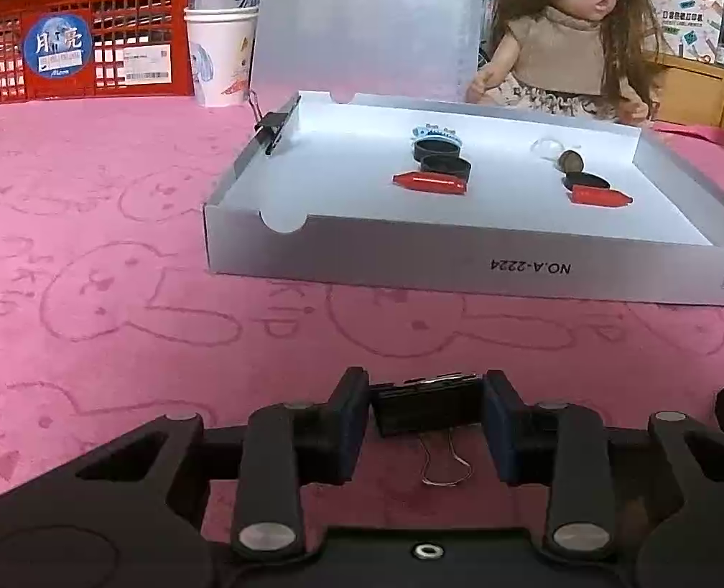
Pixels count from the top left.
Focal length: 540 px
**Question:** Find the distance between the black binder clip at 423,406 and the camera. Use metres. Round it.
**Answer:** 0.16 metres

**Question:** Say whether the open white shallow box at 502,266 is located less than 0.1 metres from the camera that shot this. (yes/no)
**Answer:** no

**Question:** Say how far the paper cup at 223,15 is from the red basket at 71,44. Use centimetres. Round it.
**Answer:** 23 centimetres

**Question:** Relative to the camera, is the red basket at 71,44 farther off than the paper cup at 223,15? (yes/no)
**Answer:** yes

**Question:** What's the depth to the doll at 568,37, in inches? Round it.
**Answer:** 18 inches

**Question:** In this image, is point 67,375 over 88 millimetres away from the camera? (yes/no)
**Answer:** yes

